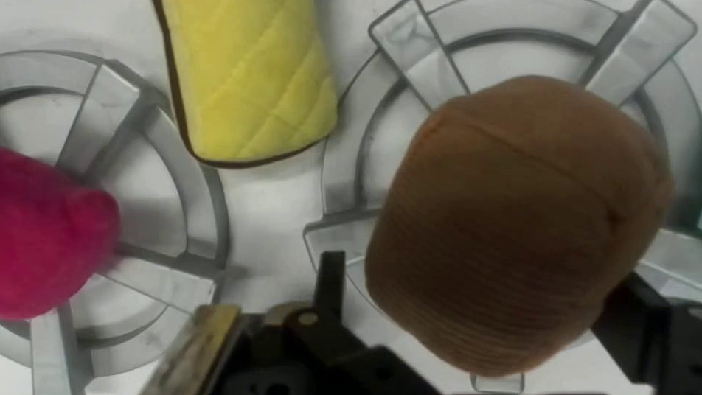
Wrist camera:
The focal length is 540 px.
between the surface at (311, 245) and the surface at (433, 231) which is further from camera the surface at (311, 245)
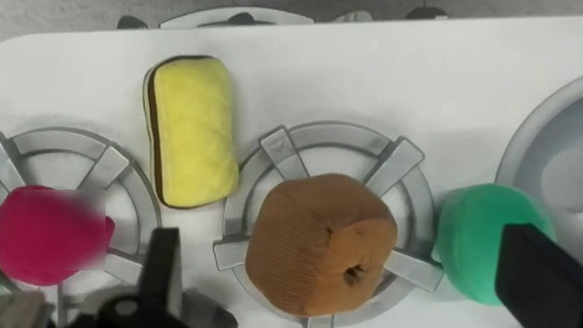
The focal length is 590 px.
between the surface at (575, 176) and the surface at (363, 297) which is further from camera the surface at (575, 176)
